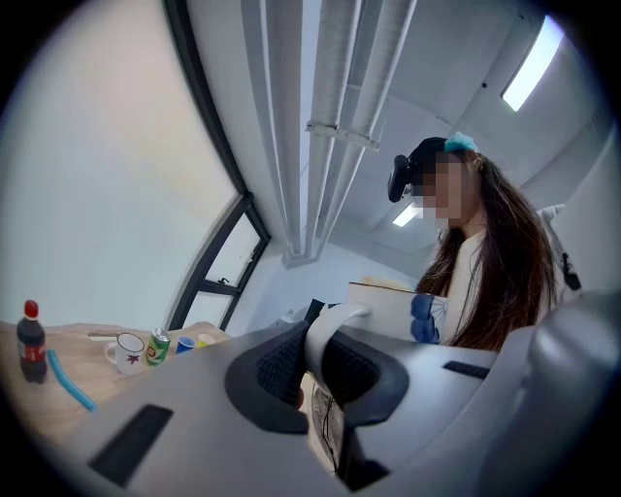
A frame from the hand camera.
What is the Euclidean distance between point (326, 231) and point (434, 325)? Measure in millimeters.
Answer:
I get 1832 mm.
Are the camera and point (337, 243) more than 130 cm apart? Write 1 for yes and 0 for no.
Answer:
1
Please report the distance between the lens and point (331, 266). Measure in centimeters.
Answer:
292.3 cm or so.
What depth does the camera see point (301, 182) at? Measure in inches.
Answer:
It's roughly 49.5 in from the lens.
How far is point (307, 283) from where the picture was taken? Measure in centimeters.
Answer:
275.9 cm from the camera.
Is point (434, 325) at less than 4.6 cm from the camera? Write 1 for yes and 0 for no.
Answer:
0
